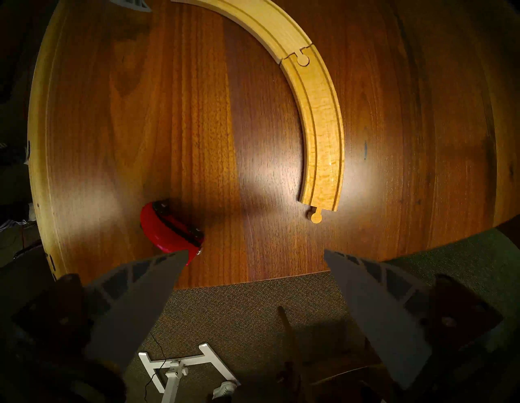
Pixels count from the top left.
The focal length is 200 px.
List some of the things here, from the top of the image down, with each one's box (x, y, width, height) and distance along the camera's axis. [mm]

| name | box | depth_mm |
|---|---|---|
| wooden toy train track | [172, 0, 172, 223] | 181 |
| red toy train | [140, 201, 64, 63] | 175 |
| wooden chair | [277, 306, 119, 97] | 671 |
| white metal stand | [139, 343, 101, 60] | 1042 |

